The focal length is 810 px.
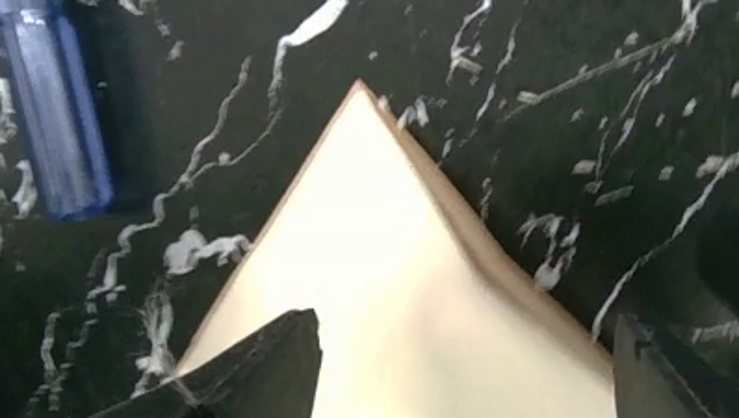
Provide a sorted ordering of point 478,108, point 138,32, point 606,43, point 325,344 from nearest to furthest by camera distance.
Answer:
point 606,43, point 478,108, point 325,344, point 138,32

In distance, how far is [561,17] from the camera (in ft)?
0.586

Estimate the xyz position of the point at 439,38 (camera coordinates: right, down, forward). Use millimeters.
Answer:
(18, -42, 200)

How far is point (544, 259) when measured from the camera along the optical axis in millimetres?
190

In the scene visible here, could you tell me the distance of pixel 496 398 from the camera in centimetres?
20.4

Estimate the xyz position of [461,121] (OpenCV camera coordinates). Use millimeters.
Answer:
(23, -22, 199)

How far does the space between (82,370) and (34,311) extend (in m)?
0.034

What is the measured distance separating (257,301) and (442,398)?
0.070m

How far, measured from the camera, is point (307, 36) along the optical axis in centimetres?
22.7

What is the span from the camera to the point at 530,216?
191 mm

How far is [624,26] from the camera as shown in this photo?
0.169m

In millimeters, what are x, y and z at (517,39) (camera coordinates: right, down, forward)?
(35, -39, 186)

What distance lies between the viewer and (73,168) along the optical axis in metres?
0.284

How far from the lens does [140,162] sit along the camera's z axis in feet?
0.925

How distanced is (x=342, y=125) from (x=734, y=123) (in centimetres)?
10.5

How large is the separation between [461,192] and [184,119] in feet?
0.339

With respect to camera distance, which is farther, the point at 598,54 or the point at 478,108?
the point at 478,108

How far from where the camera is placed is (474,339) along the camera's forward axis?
0.674ft

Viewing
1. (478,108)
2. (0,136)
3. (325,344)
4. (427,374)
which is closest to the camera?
(478,108)

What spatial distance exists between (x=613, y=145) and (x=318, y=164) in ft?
0.289

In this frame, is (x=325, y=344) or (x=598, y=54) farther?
(x=325, y=344)

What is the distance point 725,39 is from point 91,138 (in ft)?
0.686
